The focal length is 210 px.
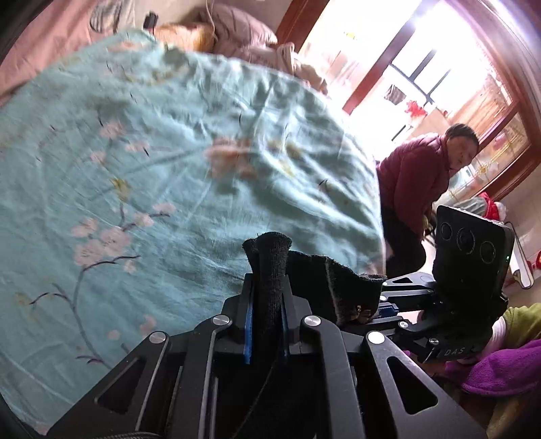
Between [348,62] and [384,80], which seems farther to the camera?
[384,80]

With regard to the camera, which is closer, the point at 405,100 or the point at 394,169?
the point at 394,169

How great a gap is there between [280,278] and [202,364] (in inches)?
2.21

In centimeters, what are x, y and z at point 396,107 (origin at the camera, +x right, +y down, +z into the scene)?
(192.4, -174.4, 222.9)

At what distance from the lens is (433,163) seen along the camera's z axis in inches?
25.05

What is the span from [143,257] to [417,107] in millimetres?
3587

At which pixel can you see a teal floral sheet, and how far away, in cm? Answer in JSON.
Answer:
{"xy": [169, 169], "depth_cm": 17.3}

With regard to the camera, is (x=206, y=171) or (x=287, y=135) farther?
(x=287, y=135)

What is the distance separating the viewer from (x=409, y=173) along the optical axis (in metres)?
0.75

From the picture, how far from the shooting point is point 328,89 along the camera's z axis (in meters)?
1.14

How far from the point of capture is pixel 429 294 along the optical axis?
0.14 m

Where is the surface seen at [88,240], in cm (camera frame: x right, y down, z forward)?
(-13.9, 1.1, 11.9)

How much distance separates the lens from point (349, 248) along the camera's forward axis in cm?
20.0

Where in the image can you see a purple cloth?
[500, 368]

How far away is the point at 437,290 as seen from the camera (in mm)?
145

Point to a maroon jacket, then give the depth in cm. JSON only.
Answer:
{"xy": [416, 176], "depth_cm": 72.5}

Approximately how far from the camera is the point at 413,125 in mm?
2329

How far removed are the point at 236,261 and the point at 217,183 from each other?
0.07m

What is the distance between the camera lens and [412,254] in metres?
0.88

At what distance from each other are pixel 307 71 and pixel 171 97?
1.22 meters
